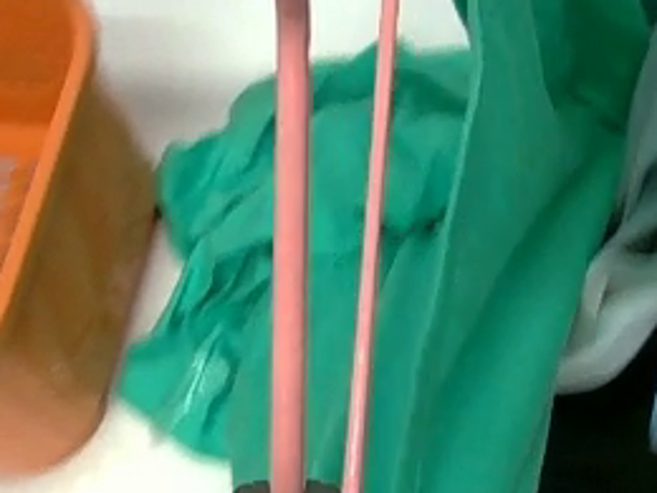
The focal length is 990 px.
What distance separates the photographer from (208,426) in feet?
1.868

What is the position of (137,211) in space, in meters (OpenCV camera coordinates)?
(-0.118, -0.021, 0.612)

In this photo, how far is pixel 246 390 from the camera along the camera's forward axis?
1.746 feet

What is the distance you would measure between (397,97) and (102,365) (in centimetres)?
24.1

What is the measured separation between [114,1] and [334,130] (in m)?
0.254

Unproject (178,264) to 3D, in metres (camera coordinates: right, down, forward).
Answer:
(-0.097, 0.012, 0.638)

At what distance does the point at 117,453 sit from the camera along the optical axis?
58.4cm

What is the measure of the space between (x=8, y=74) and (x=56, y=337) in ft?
0.699

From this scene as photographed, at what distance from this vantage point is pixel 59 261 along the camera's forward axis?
50.8 cm

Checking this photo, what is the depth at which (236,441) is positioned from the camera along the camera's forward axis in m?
0.529

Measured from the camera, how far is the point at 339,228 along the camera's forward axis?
1.858 feet

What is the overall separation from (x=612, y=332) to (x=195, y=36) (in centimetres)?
46.4

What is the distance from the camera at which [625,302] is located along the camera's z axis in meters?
0.332

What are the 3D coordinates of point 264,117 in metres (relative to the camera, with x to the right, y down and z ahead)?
(-0.041, -0.079, 0.631)

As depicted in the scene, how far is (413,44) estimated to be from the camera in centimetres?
68.1

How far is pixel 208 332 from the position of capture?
584mm

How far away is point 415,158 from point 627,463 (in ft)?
0.729
